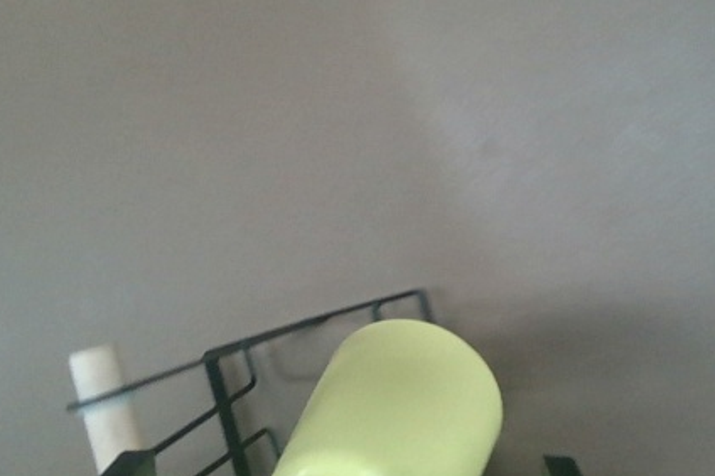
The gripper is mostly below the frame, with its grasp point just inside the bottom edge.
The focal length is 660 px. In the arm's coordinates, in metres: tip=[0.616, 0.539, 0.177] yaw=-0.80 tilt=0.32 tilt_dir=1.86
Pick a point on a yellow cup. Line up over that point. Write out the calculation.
Yellow cup: pixel (380, 470)
Going straight down, the gripper lands at: (354, 469)
Gap right in the image: about 0.007 m
Gap up in the image: about 0.002 m
Image right, in the arm's axes = (cos(yaw), sin(yaw)) = (cos(-0.80), sin(-0.80)) = (0.697, -0.717)
Image up, in the arm's axes = (-sin(yaw), cos(yaw)) = (0.717, 0.697)
Move = gap right * image right + gap up * image up = 0.007 * (0.697, -0.717) + 0.002 * (0.717, 0.697) = (0.006, -0.004) m
Target = tip + move = (0.616, 0.539) + (0.006, -0.004) = (0.622, 0.535) m
Distance to move = sqrt(0.006^2 + (-0.004)^2) = 0.007 m
Lined up to begin with (within 0.02 m)? 0.007 < 0.02, so yes
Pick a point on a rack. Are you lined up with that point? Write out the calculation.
Rack: pixel (226, 397)
Going straight down, the gripper lands at: (354, 469)
Gap right in the image: about -0.138 m
Gap up in the image: about -0.025 m, after correcting for the viewing angle (in raw pixels, the point is above the landing spot)
Image right, in the arm's axes = (cos(yaw), sin(yaw)) = (cos(-0.80), sin(-0.80)) = (0.697, -0.717)
Image up, in the arm's axes = (-sin(yaw), cos(yaw)) = (0.717, 0.697)
Move = gap right * image right + gap up * image up = -0.138 * (0.697, -0.717) + (-0.025) * (0.717, 0.697) = (-0.114, 0.082) m
Target = tip + move = (0.616, 0.539) + (-0.114, 0.082) = (0.502, 0.621) m
Distance to move = sqrt((-0.114)^2 + 0.082^2) = 0.140 m
Lined up (within 0.02 m)? 0.140 >= 0.02, so no
